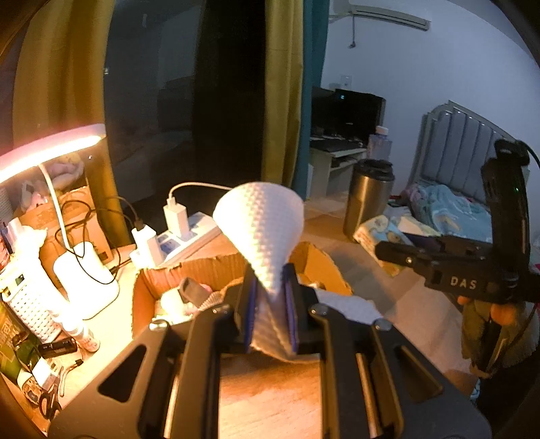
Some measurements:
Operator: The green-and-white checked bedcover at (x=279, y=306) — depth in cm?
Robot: can't see any green-and-white checked bedcover
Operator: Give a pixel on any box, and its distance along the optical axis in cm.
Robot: (x=209, y=270), 27.6 cm
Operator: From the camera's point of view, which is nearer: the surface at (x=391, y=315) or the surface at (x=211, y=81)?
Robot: the surface at (x=391, y=315)
